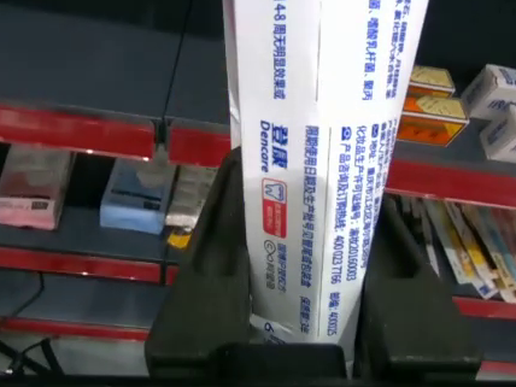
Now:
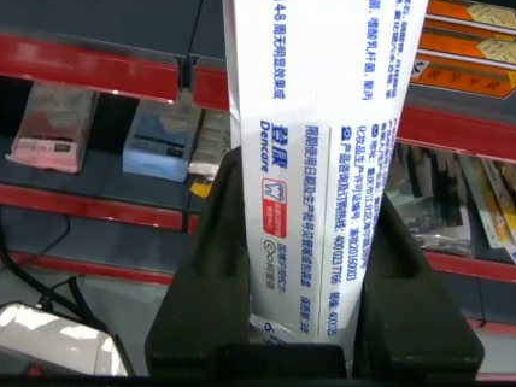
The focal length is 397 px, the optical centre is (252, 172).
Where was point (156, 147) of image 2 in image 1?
[133, 201]
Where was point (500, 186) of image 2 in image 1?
[462, 223]
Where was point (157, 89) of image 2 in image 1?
[133, 148]
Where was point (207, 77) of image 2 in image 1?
[182, 137]
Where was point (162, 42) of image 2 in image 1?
[138, 107]
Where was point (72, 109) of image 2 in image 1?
[50, 167]
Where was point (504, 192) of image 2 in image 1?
[466, 229]
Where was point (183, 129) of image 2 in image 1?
[160, 183]
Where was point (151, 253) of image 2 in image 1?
[128, 309]
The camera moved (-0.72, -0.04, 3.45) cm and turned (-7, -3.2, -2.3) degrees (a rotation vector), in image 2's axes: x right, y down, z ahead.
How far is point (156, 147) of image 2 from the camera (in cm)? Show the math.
Match in image 1: (133, 201)
Lens distortion: small
Without the rotation = (133, 201) rotated by (7, 3.2, 2.3) degrees = (157, 148)
Disparity in x = 157 - 156 = 1 px, too small to triangulate
Estimated depth ≈ 73.6 cm
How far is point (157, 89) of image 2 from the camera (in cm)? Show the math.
Match in image 1: (133, 148)
Lens distortion: small
Without the rotation = (133, 148) rotated by (7, 3.2, 2.3) degrees = (157, 95)
Disparity in y = 95 - 89 = 6 px, too small to triangulate
Estimated depth ≈ 37.8 cm
